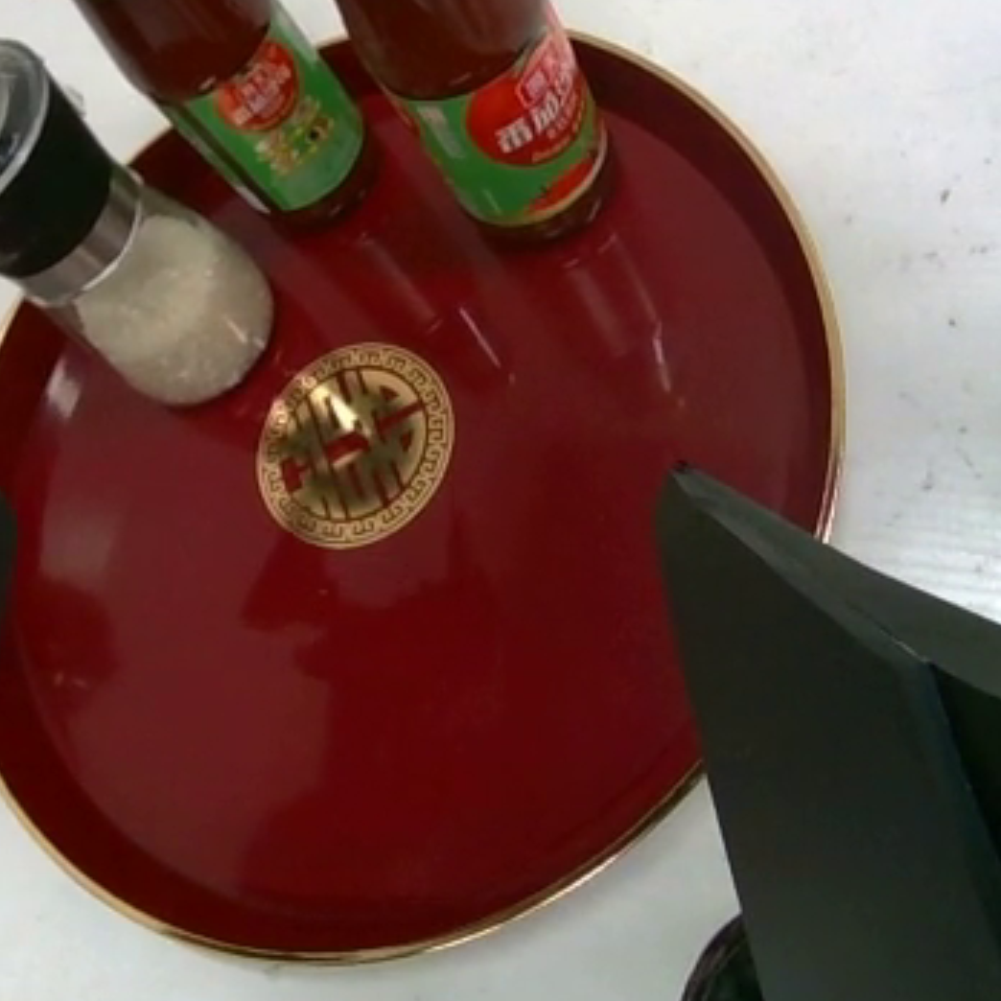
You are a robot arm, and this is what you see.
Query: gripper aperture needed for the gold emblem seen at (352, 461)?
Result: I'd say 7.1 centimeters.
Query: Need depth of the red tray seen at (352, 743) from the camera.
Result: The camera is 32.7 centimeters from the red tray seen at (352, 743).
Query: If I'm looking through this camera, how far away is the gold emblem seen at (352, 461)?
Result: Maybe 36.6 centimeters.
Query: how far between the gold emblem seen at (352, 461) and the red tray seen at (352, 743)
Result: About 8.7 centimeters, straight-line.
